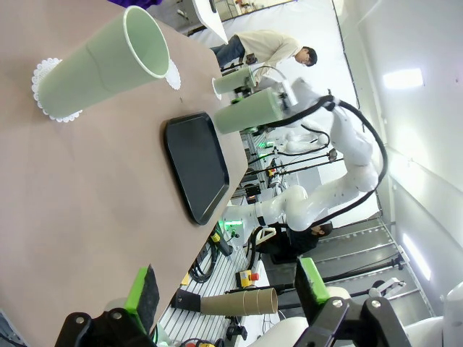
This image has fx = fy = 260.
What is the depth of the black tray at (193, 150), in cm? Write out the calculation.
Real size ~ 26.3 cm
Edge pixels: (182, 117), (214, 210)
Size in pixels = sqrt((214 - 182)**2 + (210 - 117)**2) = 98 px
Depth = focal length * real size / size in pixels = 260 * 26.3 / 98 = 69.8 cm
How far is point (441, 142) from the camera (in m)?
2.367
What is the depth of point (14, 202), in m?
0.206
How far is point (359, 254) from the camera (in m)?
3.971
